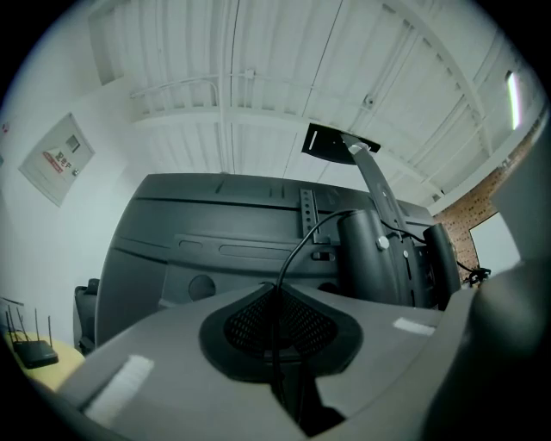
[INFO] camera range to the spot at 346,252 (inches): 5.0
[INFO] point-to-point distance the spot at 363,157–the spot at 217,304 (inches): 14.6
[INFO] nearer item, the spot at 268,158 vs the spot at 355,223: spot at 355,223
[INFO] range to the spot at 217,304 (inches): 2.7
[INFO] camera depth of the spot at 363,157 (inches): 10.1
